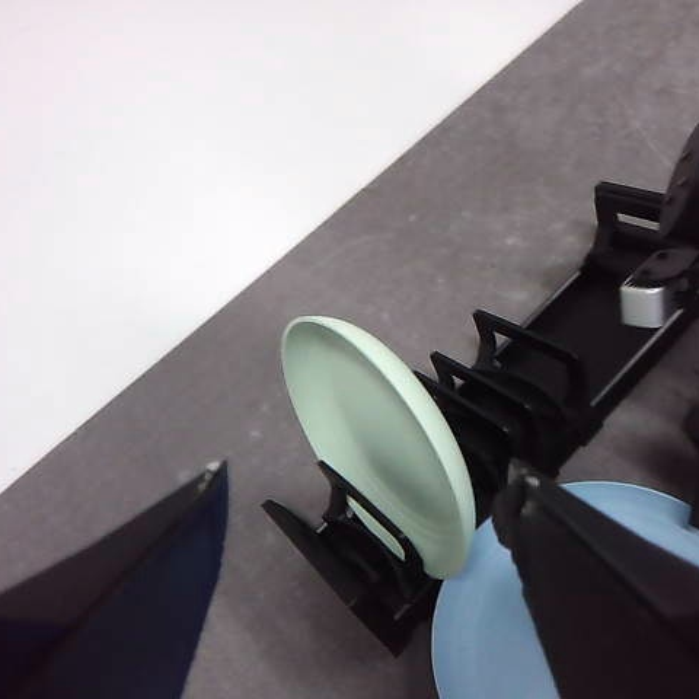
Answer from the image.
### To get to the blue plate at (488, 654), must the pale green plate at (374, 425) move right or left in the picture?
right

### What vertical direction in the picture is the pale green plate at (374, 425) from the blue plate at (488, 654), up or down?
up

